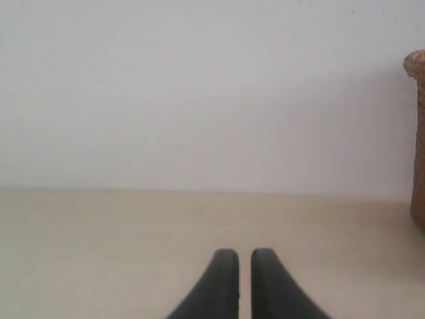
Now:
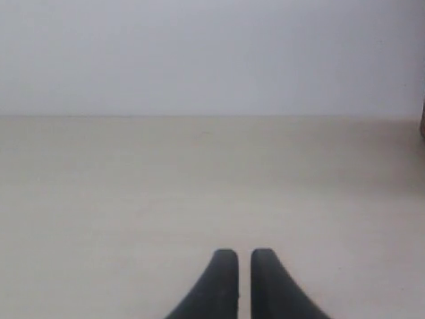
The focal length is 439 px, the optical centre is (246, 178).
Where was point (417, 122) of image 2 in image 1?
[407, 206]
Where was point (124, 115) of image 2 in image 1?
[126, 192]
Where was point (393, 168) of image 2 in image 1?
[386, 251]
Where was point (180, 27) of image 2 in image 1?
[184, 113]
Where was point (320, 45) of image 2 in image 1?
[314, 132]
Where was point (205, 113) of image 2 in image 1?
[204, 191]
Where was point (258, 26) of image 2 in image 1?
[257, 114]
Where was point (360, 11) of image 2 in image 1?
[350, 103]
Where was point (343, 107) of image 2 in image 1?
[336, 189]
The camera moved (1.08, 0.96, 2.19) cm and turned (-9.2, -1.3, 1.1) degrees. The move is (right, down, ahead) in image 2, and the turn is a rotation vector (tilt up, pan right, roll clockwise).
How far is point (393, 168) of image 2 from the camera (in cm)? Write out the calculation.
In image 1: (386, 251)
Lens distortion: small
Corrected for the turn = (386, 251) rotated by (9.2, 1.3, -1.1) degrees = (396, 177)
Disparity in y = 177 − 168 = 9 px, too small to triangulate
Estimated depth ≈ 54.3 cm
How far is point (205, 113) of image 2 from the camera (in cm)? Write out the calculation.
In image 1: (204, 191)
Lens distortion: small
Corrected for the turn = (204, 191) rotated by (9.2, 1.3, -1.1) degrees = (213, 121)
Disparity in x = 213 − 205 = 8 px, too small to triangulate
Estimated depth ≈ 67.7 cm
